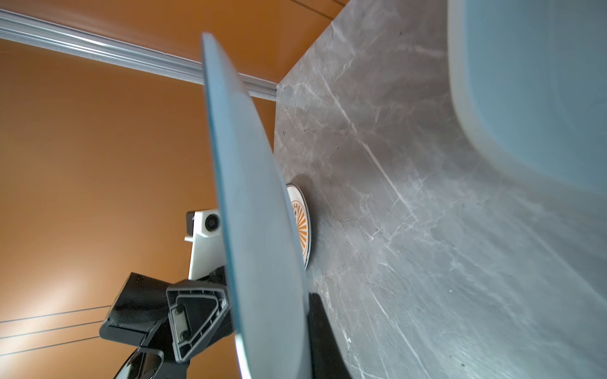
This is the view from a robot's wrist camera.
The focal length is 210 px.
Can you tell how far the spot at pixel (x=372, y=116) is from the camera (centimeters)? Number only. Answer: 29.5
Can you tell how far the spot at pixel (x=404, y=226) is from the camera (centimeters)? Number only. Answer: 24.2
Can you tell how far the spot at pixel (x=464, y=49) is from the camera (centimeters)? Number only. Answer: 11.3
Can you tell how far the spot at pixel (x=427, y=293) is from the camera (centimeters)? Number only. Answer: 21.5
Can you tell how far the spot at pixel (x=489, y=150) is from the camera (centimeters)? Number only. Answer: 10.1
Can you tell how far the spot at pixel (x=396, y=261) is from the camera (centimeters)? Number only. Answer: 24.9
